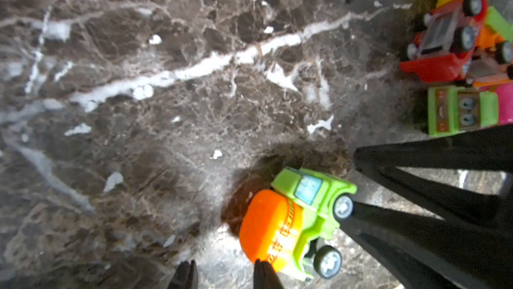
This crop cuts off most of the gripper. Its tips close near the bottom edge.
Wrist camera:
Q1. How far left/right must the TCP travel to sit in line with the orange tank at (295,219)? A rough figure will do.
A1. right: 1 inch

